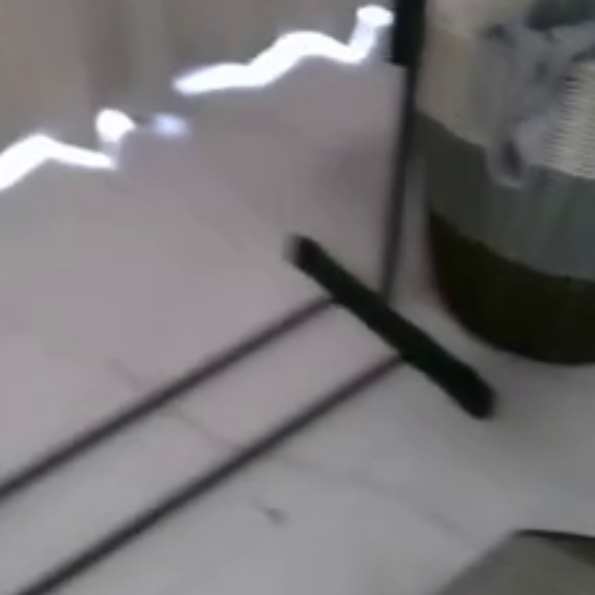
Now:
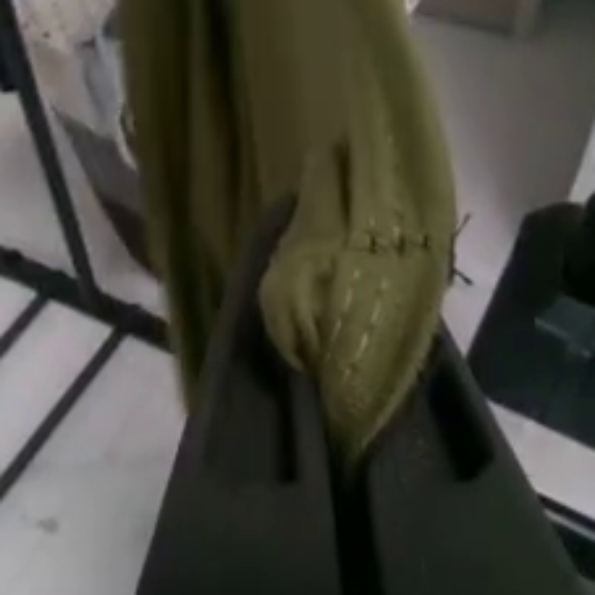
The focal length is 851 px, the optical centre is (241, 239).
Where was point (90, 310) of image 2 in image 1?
[376, 327]
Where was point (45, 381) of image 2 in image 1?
[310, 377]
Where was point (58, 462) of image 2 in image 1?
[302, 459]
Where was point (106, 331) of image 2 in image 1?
[387, 352]
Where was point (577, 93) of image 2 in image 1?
out of view
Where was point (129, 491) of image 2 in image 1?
[367, 515]
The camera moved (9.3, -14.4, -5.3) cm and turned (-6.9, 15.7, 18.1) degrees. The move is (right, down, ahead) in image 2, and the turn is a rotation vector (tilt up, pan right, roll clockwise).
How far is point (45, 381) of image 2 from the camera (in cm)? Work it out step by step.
Match in image 1: (310, 377)
Lens distortion: small
With the camera's turn undone = (310, 377) rotated by (6.9, -15.7, -18.1) degrees = (102, 284)
Parallax in y = 284 - 381 = -97 px
Pixels from centre = 284 - 239 = 45 px
Depth = (focal length * move down - pixels from centre * move ahead) / parallax = (851 * (-14.4) - 45 * (-5.3)) / (-97) = (-12254.4 - (-238.5)) / (-97) = -12015.9 / (-97) = 123.9 cm
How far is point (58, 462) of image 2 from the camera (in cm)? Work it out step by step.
Match in image 1: (302, 459)
Lens distortion: small
With the camera's turn undone = (302, 459) rotated by (6.9, -15.7, -18.1) degrees = (120, 362)
Parallax in y = 362 - 462 = -100 px
Pixels from centre = 362 - 239 = 123 px
Depth = (focal length * move down - pixels from centre * move ahead) / parallax = (851 * (-14.4) - 123 * (-5.3)) / (-100) = (-12254.4 - (-651.9)) / (-100) = -11602.5 / (-100) = 116.0 cm
